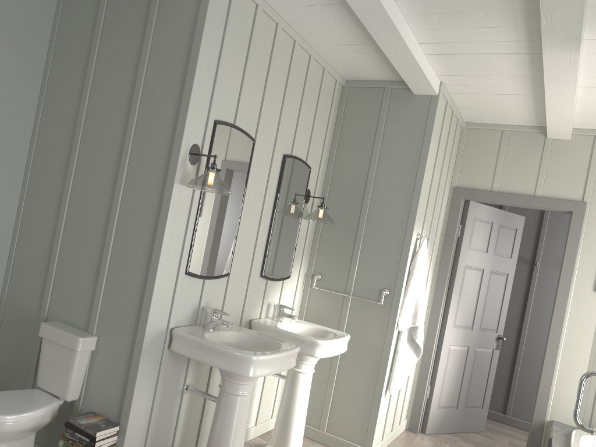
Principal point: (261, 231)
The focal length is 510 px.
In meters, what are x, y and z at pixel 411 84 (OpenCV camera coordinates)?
(1.04, -1.02, 3.58)

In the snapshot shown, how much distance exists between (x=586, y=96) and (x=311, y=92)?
184cm

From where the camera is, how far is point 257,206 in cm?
326

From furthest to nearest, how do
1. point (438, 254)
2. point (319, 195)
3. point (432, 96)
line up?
point (438, 254) > point (319, 195) > point (432, 96)

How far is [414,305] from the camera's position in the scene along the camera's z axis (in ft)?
12.3

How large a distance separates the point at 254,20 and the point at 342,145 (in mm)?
1417

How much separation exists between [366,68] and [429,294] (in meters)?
2.07

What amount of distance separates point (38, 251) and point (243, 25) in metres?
1.74

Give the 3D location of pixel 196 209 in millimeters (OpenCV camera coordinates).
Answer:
(-346, -115, 2716)

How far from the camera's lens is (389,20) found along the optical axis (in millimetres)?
2664

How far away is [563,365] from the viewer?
404cm

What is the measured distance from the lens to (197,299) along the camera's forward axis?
9.44ft

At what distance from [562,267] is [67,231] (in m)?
3.69

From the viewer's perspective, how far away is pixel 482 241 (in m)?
4.66

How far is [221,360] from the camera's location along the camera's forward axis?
2.50 m

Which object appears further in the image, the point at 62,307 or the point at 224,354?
the point at 62,307

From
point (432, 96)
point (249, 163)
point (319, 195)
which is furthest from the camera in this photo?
point (319, 195)

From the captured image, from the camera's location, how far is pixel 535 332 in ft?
17.4

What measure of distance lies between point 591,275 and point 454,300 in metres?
1.06

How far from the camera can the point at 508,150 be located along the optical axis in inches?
172

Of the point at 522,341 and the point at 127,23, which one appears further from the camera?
the point at 522,341

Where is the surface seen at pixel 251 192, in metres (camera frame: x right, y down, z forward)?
(-0.07, -0.24, 3.17)

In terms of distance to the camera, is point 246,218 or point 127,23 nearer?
point 127,23
